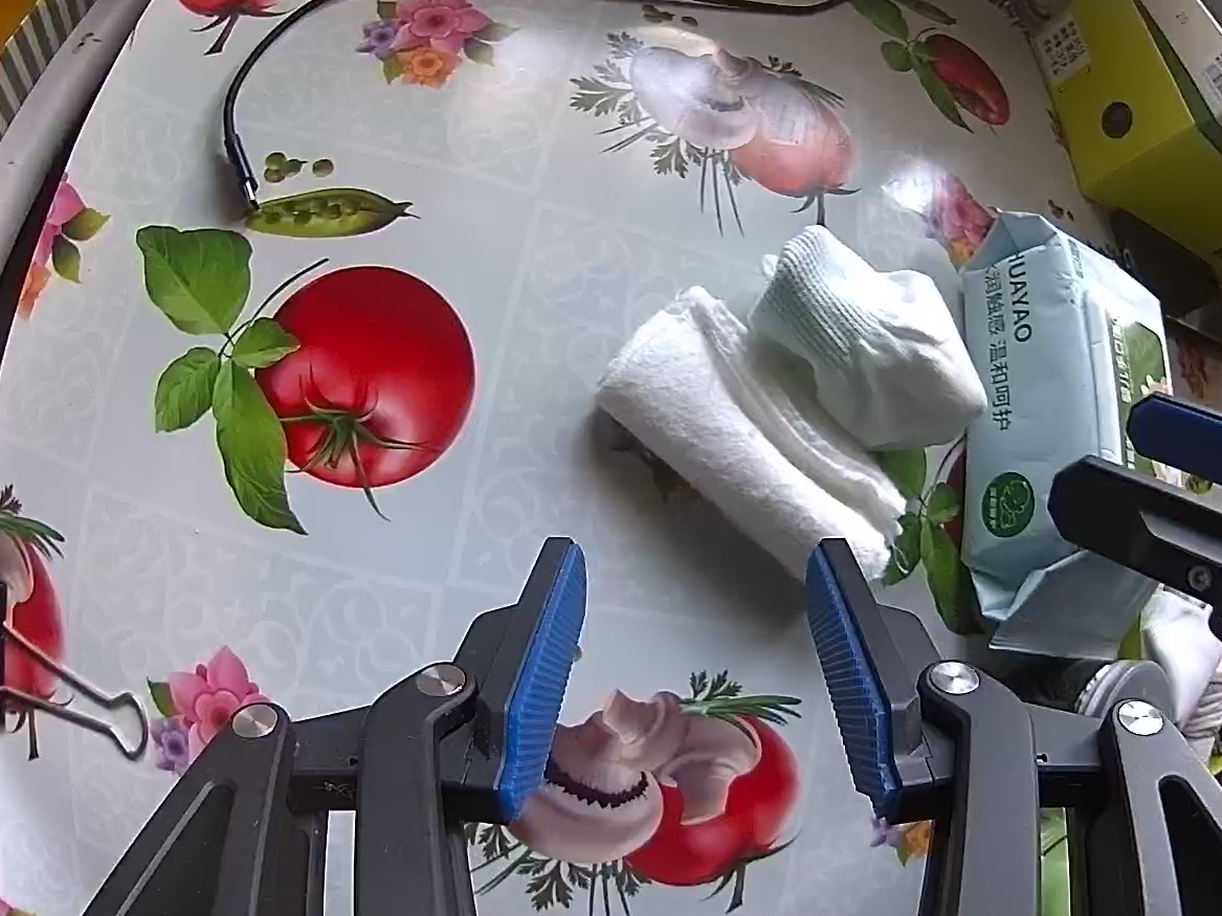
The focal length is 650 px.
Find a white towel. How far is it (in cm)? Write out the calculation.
Pixel: (691, 386)
Edge pixels: (635, 333), (888, 554)
Size in the image = √((888 - 635)² + (554 - 333)²) = 336 px
Actual size ≈ 10.4 cm
Depth = focal length · actual size / size in the image = 650 · 10.4 / 336 = 20.1 cm
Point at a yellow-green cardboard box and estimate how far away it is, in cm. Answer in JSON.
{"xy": [1174, 132], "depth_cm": 27.2}
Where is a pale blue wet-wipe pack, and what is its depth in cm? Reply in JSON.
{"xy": [1063, 330], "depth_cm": 21.1}
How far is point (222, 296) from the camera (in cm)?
16.0
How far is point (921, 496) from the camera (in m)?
0.236
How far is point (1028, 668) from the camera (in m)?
0.226
